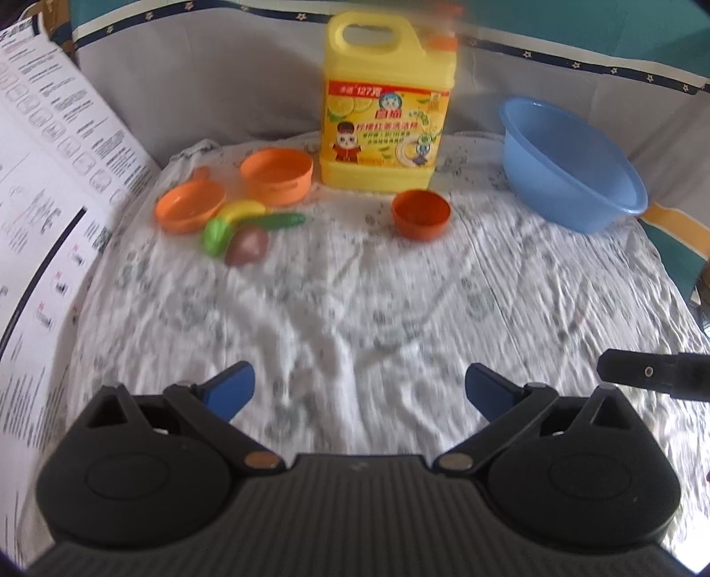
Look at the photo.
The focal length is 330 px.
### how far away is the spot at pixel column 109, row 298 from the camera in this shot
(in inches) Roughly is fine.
The spot at pixel column 109, row 298 sits about 11 inches away.

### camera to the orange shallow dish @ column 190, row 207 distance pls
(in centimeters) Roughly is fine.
Estimated at 37 centimeters.

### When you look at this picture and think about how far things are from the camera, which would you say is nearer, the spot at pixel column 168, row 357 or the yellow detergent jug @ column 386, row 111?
The spot at pixel column 168, row 357 is nearer the lens.

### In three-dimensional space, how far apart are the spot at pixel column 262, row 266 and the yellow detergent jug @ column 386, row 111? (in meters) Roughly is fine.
Close to 0.22 meters.

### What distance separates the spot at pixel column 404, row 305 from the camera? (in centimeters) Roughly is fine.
The depth is 31 centimeters.

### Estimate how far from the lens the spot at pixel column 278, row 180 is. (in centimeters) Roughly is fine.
It's roughly 41 centimeters from the lens.

